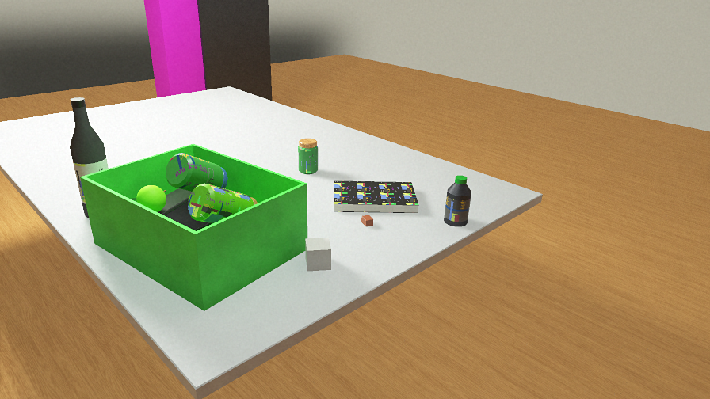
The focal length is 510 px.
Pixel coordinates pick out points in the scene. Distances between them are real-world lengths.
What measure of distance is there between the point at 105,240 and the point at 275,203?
415 mm

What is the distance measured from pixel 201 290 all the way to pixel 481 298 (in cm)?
137.8

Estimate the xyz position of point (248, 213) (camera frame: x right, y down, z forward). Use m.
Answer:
(-0.210, 0.027, 1.002)

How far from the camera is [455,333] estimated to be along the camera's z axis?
73.17 inches

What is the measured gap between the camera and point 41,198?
1398 millimetres

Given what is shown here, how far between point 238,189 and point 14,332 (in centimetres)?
115.4

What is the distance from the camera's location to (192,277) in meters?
0.963

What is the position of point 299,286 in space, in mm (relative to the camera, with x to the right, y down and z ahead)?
(-115, 183, 1061)

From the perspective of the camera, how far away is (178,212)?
4.227ft

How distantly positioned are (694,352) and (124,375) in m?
1.956

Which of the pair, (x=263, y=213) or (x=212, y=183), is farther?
(x=212, y=183)

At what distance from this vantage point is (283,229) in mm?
1103

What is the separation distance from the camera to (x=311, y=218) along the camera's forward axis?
1.339 meters

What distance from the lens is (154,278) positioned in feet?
3.479

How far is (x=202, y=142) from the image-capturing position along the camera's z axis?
1849mm

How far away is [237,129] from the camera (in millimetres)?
2004

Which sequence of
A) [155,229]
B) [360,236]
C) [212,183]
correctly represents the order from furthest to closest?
[360,236] → [212,183] → [155,229]

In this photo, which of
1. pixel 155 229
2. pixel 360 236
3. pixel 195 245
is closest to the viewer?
pixel 195 245

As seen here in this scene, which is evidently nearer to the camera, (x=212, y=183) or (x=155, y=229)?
(x=155, y=229)

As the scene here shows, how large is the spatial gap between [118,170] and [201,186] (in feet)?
0.924

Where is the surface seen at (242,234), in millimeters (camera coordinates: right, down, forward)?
(-223, 70, 1004)

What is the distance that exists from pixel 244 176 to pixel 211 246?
1.071 ft
